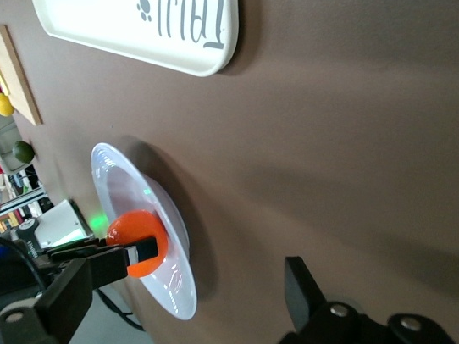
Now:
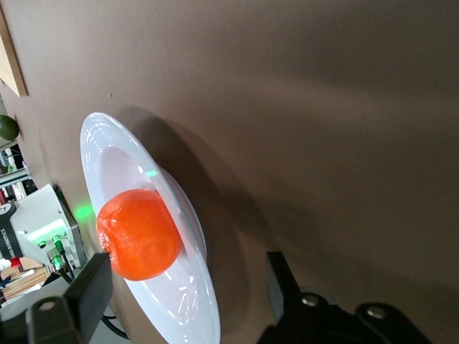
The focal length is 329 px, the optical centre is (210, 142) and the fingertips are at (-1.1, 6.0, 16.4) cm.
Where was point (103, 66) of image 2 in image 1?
[104, 106]
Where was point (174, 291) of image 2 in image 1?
[168, 269]
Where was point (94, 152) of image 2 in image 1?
[102, 171]
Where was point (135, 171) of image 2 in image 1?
[134, 184]
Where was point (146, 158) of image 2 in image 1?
[139, 176]
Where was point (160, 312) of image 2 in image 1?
[158, 286]
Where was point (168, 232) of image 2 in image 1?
[160, 231]
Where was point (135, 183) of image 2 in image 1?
[135, 193]
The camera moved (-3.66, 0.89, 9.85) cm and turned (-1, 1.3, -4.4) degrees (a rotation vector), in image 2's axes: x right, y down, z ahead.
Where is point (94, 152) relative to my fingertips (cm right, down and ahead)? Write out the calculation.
Same point in image 1: (102, 171)
Lens distortion: small
With the camera's turn undone = (102, 171) rotated by (1, -1.3, 4.4) degrees = (92, 157)
Disparity in y = 157 - 152 = 5 px, too small to triangulate
Depth ~ 30.0 cm
Right of the camera = (x - centre x) * depth / focal length = (94 - 210) * 30.0 / 329 = -10.6 cm
Down from the camera = (y - centre y) * depth / focal length = (152 - 142) * 30.0 / 329 = 0.9 cm
From the fingertips = (right, down, depth) - fingertips = (-10.6, 0.9, 30.0) - (-1.1, 6.0, 16.4) = (-9.5, -5.1, 13.6) cm
If I closed now, would that point be between the fingertips? no
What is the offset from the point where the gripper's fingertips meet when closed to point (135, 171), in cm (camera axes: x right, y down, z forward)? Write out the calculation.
Same point in image 1: (134, 184)
Lens distortion: small, but the parallax is too slight for a reliable depth
Depth ~ 29.5 cm
Right of the camera = (x - centre x) * depth / focal length = (135 - 210) * 29.5 / 329 = -6.7 cm
Down from the camera = (y - centre y) * depth / focal length = (171 - 142) * 29.5 / 329 = 2.6 cm
From the fingertips = (right, down, depth) - fingertips = (-6.7, 2.6, 29.5) - (-1.1, 6.0, 16.4) = (-5.6, -3.4, 13.1) cm
If I closed now, would that point be between the fingertips? no
